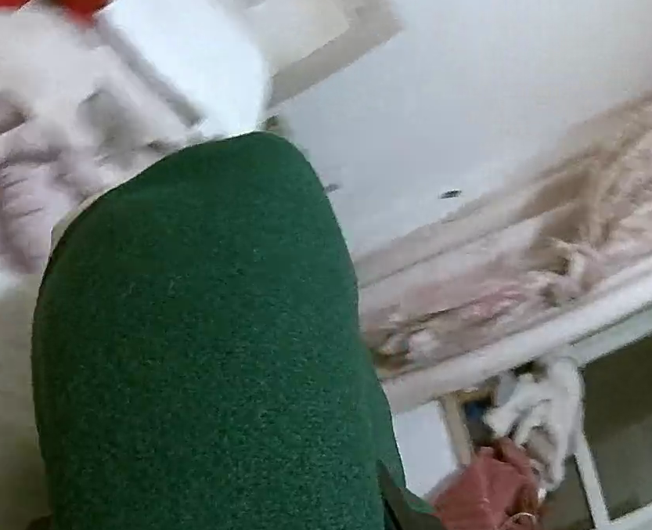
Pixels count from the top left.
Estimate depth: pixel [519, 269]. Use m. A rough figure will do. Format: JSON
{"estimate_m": 1.4}

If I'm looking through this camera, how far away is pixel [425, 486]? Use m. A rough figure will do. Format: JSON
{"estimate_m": 1.3}

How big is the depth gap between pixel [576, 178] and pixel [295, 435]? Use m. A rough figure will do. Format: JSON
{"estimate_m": 1.5}

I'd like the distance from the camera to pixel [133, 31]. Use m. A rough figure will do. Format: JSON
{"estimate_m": 0.7}

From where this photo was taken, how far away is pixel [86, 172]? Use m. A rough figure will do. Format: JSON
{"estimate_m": 0.5}

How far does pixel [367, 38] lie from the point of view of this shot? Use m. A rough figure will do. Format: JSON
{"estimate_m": 1.3}

